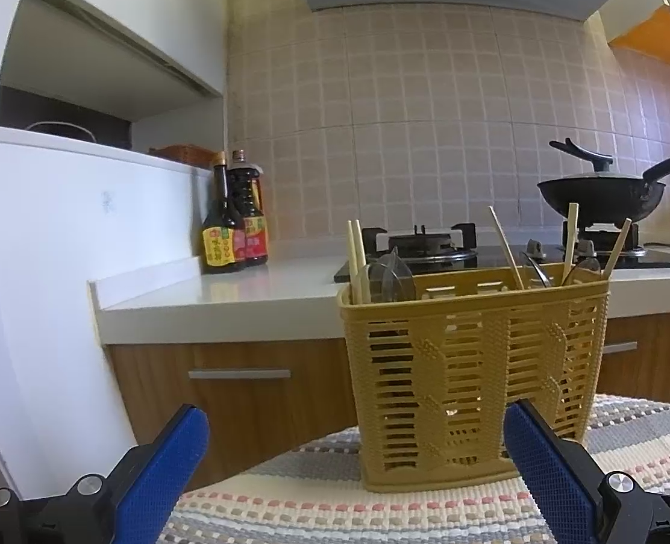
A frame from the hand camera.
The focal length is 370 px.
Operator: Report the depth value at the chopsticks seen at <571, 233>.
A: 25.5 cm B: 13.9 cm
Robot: A
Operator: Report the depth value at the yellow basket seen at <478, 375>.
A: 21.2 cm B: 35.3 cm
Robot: A
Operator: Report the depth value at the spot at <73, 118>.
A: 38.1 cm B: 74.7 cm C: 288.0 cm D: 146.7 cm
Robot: B
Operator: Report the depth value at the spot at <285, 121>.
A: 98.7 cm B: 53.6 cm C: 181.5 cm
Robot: A
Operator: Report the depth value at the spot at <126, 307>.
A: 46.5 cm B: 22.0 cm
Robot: A
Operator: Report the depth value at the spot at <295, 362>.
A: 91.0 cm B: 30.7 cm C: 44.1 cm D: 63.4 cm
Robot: C
